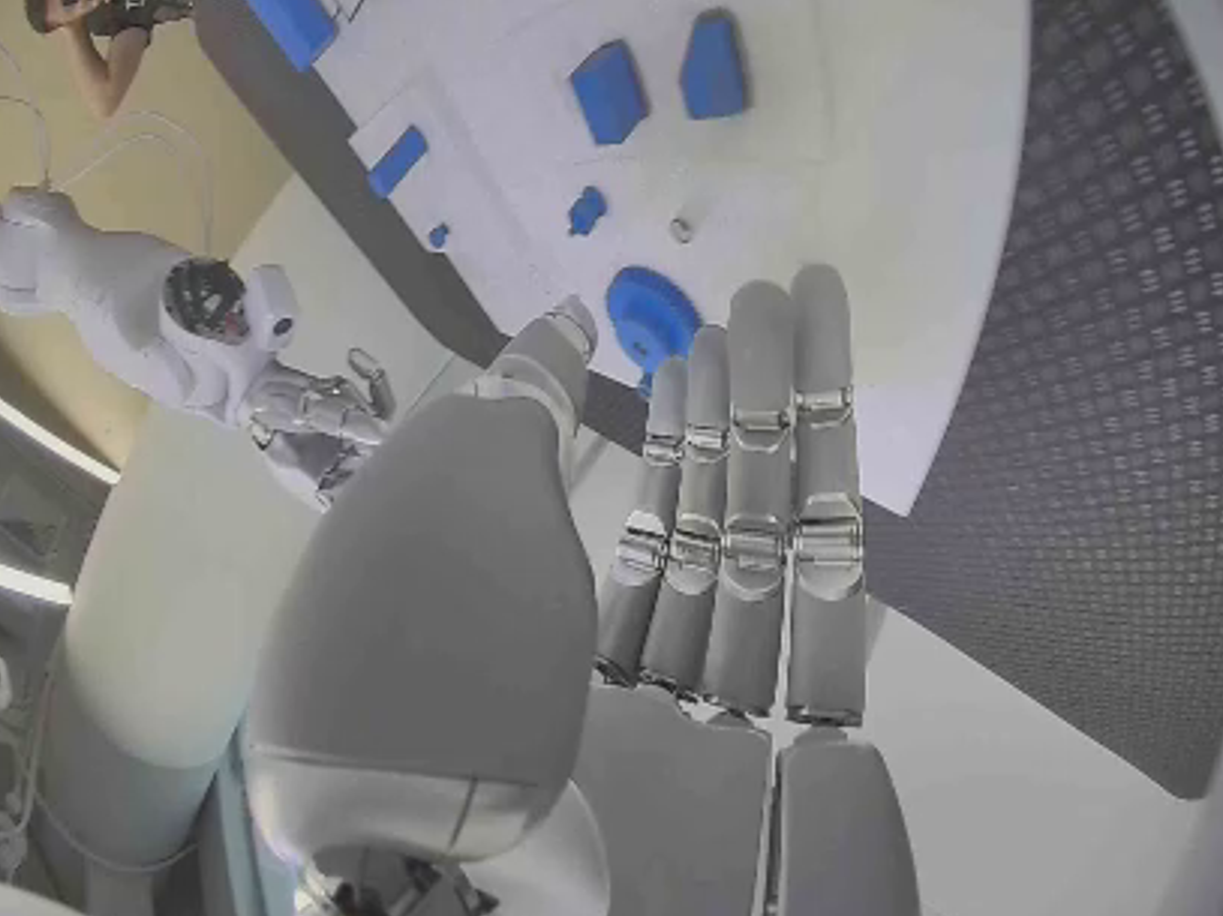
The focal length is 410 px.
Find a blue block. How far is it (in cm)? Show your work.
Pixel: (608, 85)
Edges: (596, 53), (624, 139)
Size in pixels = sqrt((624 - 596)**2 + (139 - 53)**2) = 90 px
Real size ~ 2.3 cm
Distance = focal length * real size / size in pixels = 410 * 2.3 / 90 = 10.5 cm
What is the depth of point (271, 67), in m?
0.292
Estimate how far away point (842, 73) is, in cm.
7.3
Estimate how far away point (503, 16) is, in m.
0.122
